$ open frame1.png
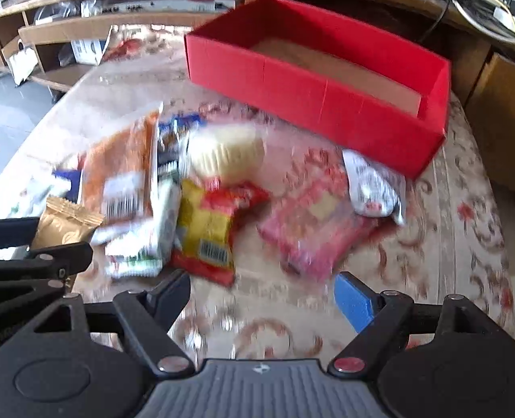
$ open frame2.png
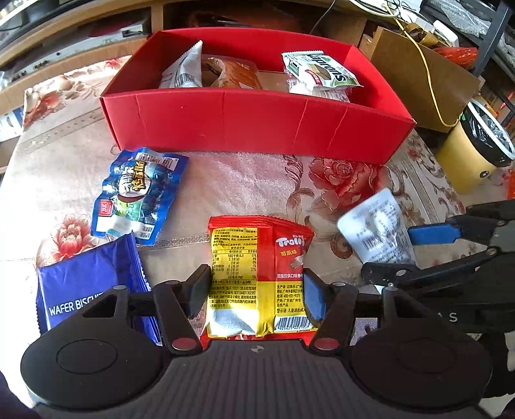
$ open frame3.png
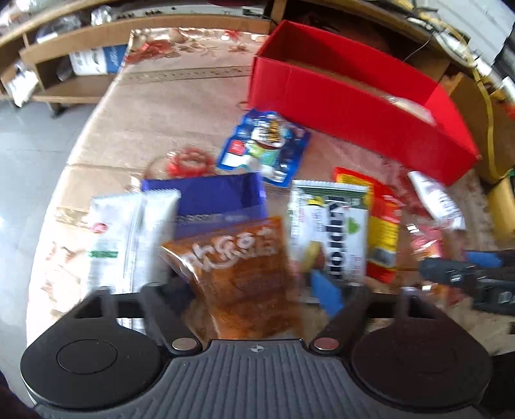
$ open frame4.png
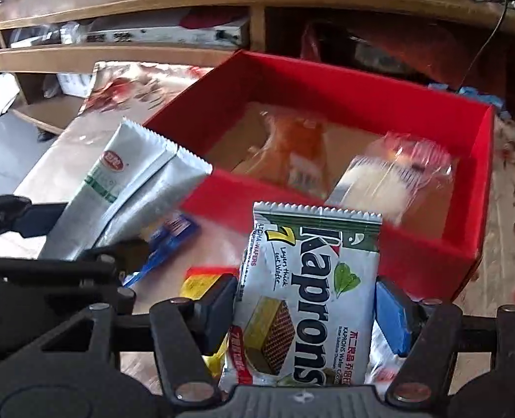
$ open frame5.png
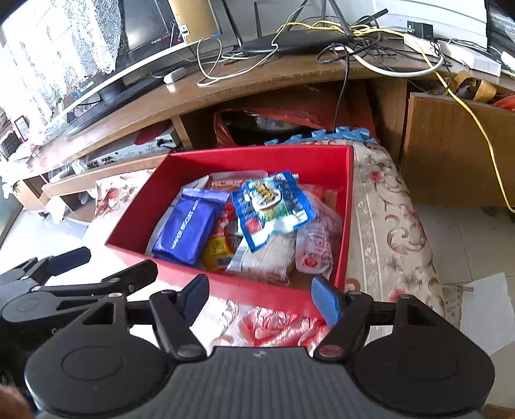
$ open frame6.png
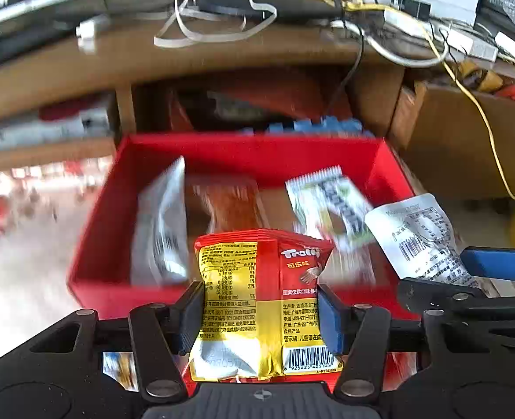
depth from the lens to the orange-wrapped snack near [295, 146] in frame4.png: 331 mm
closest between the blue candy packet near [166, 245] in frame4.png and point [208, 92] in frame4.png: The blue candy packet near [166, 245] in frame4.png
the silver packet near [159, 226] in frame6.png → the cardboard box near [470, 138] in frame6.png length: 504 mm
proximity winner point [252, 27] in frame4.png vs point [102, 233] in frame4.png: Point [102, 233] in frame4.png
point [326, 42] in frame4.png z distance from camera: 485 mm
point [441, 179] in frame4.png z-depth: 275 mm
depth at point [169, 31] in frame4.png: 506 mm
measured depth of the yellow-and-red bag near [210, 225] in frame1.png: 216 mm
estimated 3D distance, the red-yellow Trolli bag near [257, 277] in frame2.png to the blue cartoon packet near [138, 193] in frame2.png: 111 mm
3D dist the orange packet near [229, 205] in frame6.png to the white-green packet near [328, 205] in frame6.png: 94 mm
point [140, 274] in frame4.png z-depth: 283 mm
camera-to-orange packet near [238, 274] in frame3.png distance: 127 mm
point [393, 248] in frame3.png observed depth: 172 mm
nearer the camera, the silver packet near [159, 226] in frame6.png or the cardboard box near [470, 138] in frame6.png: The silver packet
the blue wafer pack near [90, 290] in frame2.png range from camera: 129 mm
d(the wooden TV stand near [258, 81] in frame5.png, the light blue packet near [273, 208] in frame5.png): 223 mm
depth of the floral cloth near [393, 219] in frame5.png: 262 mm
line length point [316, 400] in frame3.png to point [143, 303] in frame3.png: 71 mm
